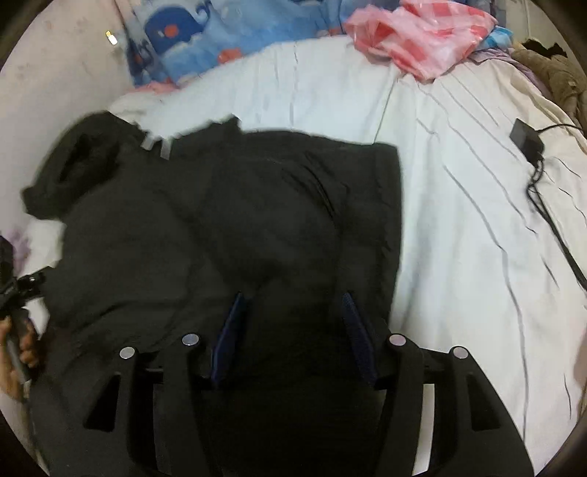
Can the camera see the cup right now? No.
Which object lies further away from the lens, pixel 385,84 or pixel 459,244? Pixel 385,84.
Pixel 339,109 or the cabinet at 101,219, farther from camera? I can't see the cabinet here.
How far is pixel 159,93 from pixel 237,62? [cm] 37.3 centimetres.
